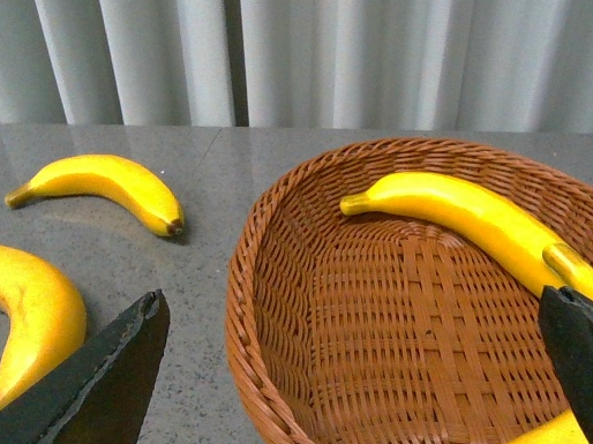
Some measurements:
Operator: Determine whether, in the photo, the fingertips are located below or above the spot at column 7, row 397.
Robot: above
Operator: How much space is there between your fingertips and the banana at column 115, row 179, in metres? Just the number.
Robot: 0.370
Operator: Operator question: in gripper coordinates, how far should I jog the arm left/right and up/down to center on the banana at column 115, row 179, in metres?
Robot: left: 0.181; down: 0.127
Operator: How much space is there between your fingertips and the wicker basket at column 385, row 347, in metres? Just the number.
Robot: 0.195
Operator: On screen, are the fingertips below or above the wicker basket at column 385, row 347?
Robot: above
